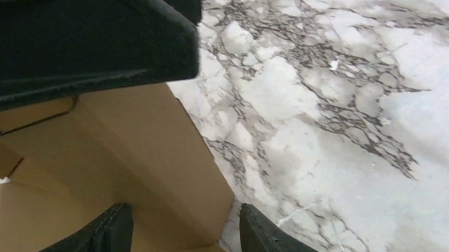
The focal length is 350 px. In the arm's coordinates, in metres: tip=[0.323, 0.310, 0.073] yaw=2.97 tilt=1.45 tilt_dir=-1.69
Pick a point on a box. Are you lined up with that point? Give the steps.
Box: pixel (92, 151)
Where the gripper would land, going straight down: (184, 210)
Error right in the image ≈ -0.016 m
Error up in the image ≈ 0.004 m
Image right, in the arm's axes = (cos(yaw), sin(yaw)) = (cos(2.97), sin(2.97)) = (-0.985, 0.171)
Image up, in the arm's axes = (-sin(yaw), cos(yaw)) = (-0.171, -0.985)
Move = error right · image right + error up · image up = -0.016 · (-0.985, 0.171) + 0.004 · (-0.171, -0.985) = (0.015, -0.007) m
New position = tip + move = (0.323, 0.310) + (0.015, -0.007) = (0.338, 0.303) m
Distance to move = √(0.015² + (-0.007)²) = 0.017 m
Lined up (within 0.02 m)? 0.017 < 0.02, so yes
